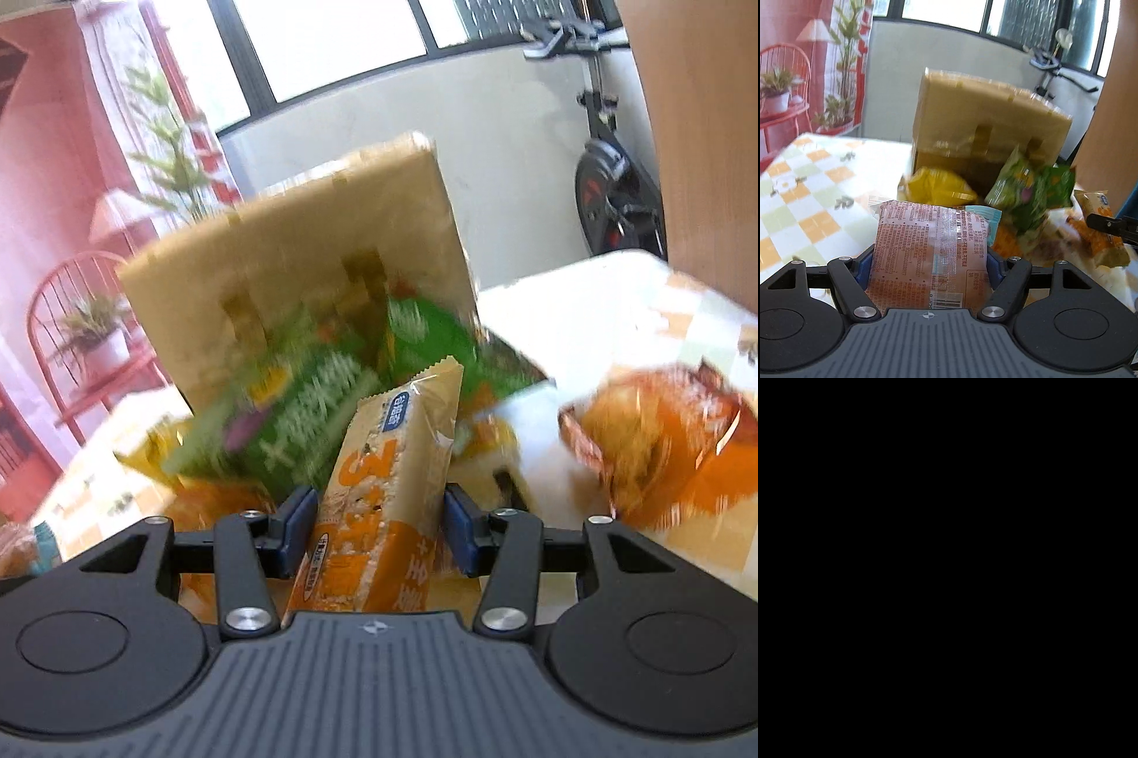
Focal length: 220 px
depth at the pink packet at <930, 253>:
12.2 centimeters
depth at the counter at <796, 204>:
30.6 centimeters
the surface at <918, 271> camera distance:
11.5 centimeters
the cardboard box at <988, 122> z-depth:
35.2 centimeters
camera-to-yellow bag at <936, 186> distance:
31.9 centimeters
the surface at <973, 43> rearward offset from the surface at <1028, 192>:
111.8 centimeters
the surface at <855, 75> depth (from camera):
115.0 centimeters
